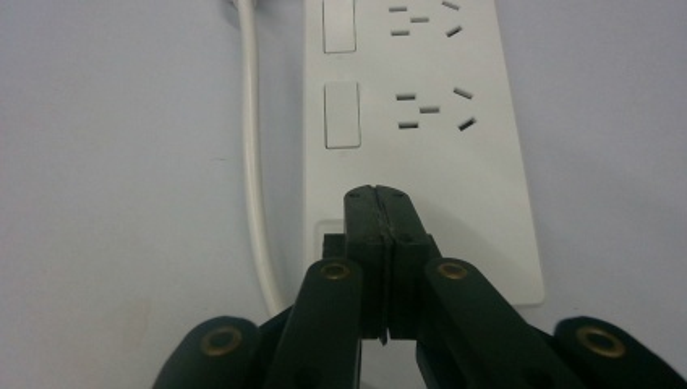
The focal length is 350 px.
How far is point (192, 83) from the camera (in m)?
0.182
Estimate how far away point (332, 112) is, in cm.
14.4
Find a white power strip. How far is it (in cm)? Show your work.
Position in the image: (410, 130)
Opposite edges: (305, 152), (519, 152)
Size in the image = 519 - 305 = 214 px
Physical size: about 8.3 cm
Depth = focal length * physical size / size in the image = 350 * 8.3 / 214 = 13.6 cm
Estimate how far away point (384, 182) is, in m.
0.134
